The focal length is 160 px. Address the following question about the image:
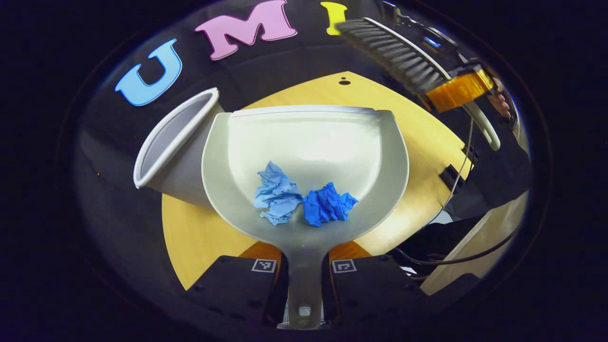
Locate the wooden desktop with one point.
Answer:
(199, 237)

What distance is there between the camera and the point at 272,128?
0.156 m

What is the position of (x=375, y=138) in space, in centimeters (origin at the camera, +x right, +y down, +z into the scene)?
(8.0, -4.5, 15.4)

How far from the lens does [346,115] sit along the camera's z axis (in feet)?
0.498

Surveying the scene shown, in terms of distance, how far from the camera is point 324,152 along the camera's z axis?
0.156 m

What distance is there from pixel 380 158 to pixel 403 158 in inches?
1.14

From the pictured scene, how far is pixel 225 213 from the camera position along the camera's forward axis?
4.41 inches

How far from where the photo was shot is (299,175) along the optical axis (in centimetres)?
15.2

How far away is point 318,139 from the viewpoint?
0.156 meters

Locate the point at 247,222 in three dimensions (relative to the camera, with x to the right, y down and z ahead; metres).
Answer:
(-0.049, 0.048, 0.120)

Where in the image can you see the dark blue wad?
[327,205]

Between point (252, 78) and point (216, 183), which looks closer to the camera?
point (216, 183)

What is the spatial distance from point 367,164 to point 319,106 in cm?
8.8

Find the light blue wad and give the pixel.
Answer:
(278, 193)

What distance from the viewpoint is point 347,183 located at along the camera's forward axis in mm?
148

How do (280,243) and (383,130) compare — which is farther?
(383,130)

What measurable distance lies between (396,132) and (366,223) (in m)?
0.108

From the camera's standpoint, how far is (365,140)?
0.508ft

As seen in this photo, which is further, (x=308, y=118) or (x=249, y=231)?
(x=308, y=118)

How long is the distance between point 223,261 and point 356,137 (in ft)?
0.570
